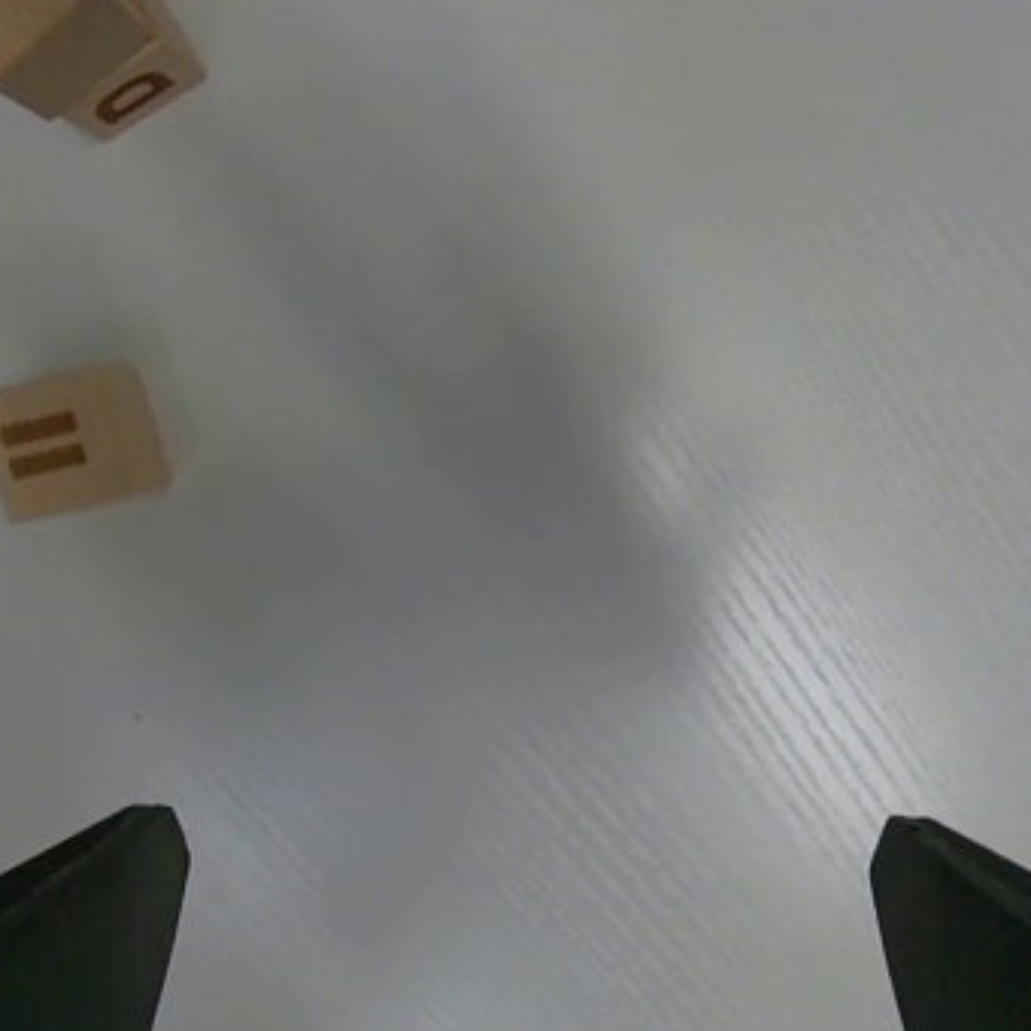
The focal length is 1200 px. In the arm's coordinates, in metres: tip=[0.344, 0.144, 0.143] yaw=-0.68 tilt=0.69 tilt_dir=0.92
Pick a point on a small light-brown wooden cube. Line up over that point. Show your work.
Small light-brown wooden cube: at (165, 71)
Spot straight below the gripper: (538, 654)
Error right in the image ≈ -0.083 m
Error up in the image ≈ 0.136 m
Image right, in the arm's axes = (cos(yaw), sin(yaw)) = (cos(-0.68), sin(-0.68)) = (0.778, -0.629)
Image up, in the arm's axes = (-sin(yaw), cos(yaw)) = (0.629, 0.778)
Move = error right · image right + error up · image up = -0.083 · (0.778, -0.629) + 0.136 · (0.629, 0.778) = (0.021, 0.158) m
Goal = tip + move = (0.344, 0.144) + (0.021, 0.158) = (0.365, 0.302) m
Length of the move = √(0.021² + 0.158²) = 0.159 m
Lined up to begin with (within 0.02 m)? 0.159 ≥ 0.02, so no
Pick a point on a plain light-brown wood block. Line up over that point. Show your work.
Plain light-brown wood block: at (37, 10)
Spot straight below the gripper: (538, 654)
Error right in the image ≈ -0.093 m
Error up in the image ≈ 0.134 m
Image right, in the arm's axes = (cos(yaw), sin(yaw)) = (cos(-0.68), sin(-0.68)) = (0.778, -0.629)
Image up, in the arm's axes = (-sin(yaw), cos(yaw)) = (0.629, 0.778)
Move = error right · image right + error up · image up = -0.093 · (0.778, -0.629) + 0.134 · (0.629, 0.778) = (0.012, 0.163) m
Goal = tip + move = (0.344, 0.144) + (0.012, 0.163) = (0.356, 0.307) m
Length of the move = √(0.012² + 0.163²) = 0.163 m
Lined up to begin with (within 0.02 m)? 0.163 ≥ 0.02, so no
